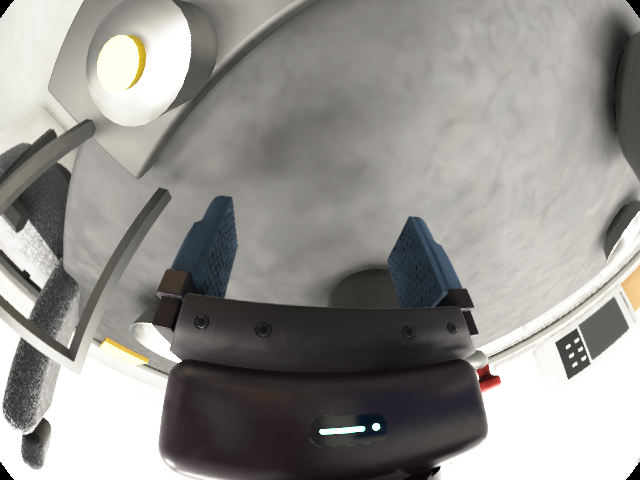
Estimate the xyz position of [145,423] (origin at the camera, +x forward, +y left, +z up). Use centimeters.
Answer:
(119.8, 154.4, -162.3)

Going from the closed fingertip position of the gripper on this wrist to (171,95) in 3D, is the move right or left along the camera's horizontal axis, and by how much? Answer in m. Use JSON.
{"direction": "left", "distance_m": 0.067}

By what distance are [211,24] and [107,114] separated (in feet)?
0.23

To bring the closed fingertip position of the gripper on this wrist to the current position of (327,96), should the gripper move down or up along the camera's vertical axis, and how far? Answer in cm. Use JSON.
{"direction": "up", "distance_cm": 9.0}

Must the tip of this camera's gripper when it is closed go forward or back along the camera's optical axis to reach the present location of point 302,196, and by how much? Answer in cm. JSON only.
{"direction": "forward", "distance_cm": 6.0}

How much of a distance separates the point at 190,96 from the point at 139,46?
0.05 meters

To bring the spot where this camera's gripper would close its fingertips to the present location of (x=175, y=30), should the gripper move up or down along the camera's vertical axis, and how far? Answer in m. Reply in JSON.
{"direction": "up", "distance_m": 0.081}

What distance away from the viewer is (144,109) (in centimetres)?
7.6

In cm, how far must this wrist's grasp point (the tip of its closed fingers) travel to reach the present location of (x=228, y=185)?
9.8

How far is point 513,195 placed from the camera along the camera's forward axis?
0.19 meters

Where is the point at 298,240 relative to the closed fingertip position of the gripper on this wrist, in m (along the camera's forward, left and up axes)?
(0.095, 0.021, -0.005)

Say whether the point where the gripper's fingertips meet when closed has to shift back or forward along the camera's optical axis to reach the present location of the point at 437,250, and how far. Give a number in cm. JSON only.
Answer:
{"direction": "back", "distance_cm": 2.6}

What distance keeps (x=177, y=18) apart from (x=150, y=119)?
51 mm

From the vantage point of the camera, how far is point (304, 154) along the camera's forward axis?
16.5 centimetres

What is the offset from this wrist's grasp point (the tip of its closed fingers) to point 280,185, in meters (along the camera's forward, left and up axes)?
(0.052, 0.031, 0.039)

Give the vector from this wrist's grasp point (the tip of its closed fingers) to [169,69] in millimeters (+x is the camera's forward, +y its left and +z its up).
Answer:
(-65, 64, 68)

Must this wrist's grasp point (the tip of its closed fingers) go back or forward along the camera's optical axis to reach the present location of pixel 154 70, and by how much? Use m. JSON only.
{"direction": "back", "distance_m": 0.067}

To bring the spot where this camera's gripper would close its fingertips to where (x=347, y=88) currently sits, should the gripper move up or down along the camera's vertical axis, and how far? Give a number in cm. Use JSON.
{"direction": "up", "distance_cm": 9.5}

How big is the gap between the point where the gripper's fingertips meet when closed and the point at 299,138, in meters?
0.07

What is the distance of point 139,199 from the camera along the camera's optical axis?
0.18 m
